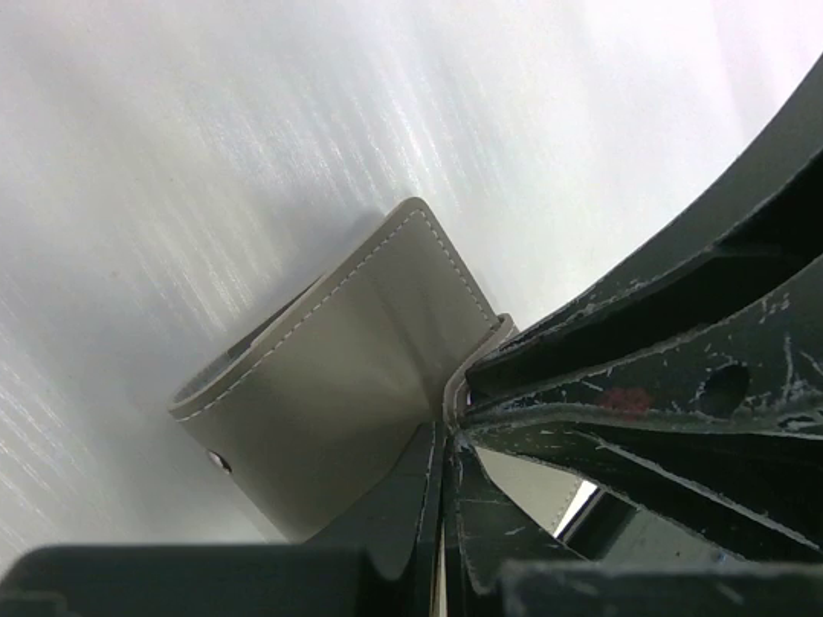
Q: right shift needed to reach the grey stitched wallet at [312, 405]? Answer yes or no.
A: No.
